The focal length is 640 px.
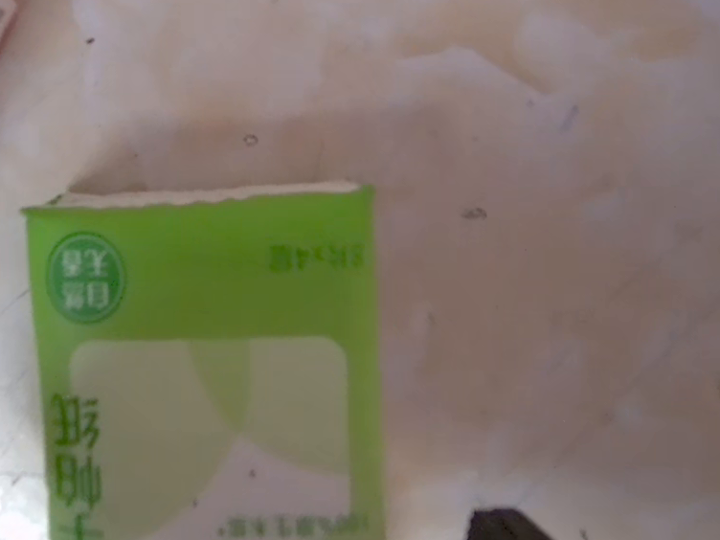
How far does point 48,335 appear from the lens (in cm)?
8.5

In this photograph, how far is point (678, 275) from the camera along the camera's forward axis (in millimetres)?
131

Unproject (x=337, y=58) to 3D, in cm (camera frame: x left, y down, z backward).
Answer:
(0.4, -3.5, -11.4)

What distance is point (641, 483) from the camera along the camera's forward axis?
13.6 centimetres

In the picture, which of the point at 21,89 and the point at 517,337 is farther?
the point at 517,337

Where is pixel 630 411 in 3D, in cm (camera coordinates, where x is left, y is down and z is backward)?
(-4.5, 2.2, -13.4)

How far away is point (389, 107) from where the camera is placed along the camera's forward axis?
0.117m

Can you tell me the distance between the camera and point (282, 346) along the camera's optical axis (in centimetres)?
9.1

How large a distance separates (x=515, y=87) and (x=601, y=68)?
0.048 feet

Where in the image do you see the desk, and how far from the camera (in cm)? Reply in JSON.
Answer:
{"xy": [654, 34], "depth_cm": 12.4}

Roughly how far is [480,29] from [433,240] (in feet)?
0.115

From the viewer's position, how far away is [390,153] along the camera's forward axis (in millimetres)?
118

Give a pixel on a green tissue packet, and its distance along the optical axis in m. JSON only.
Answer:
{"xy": [217, 393], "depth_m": 0.090}

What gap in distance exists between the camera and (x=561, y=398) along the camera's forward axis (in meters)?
0.131

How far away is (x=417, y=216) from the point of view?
4.76 inches

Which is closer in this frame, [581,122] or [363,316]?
[363,316]

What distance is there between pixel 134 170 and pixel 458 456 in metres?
0.076

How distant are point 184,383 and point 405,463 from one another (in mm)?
52
